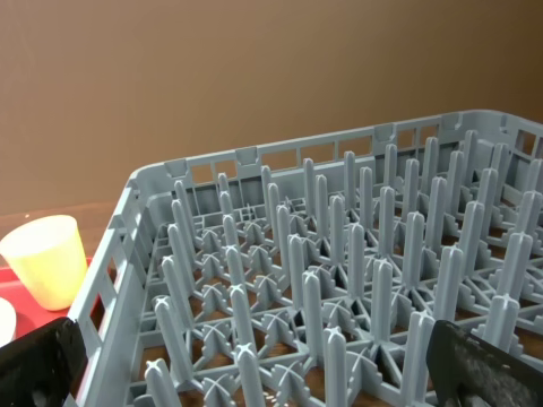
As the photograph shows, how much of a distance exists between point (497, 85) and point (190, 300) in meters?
0.588

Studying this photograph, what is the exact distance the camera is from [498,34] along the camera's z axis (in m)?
0.577

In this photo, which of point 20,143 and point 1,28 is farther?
point 20,143

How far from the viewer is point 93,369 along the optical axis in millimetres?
237

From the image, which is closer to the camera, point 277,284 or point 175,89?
point 277,284

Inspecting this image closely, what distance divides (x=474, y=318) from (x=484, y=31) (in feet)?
1.559

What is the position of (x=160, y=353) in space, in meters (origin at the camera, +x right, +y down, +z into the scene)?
(-0.099, 0.132, 0.319)

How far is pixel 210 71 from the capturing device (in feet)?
1.837

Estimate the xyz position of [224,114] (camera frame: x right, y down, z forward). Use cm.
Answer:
(-7.7, -14.4, 59.1)

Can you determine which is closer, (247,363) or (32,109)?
(247,363)

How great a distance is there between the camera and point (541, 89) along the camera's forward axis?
0.624 m

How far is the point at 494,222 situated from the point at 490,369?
411 mm

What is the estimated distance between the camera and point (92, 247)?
1.654 feet

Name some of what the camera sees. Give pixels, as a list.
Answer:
- dishwasher rack [347,260]

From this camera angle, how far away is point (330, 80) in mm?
583

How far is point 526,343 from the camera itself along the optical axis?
297 mm

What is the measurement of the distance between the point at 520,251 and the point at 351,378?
6.64 inches

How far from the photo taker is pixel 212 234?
43.9cm
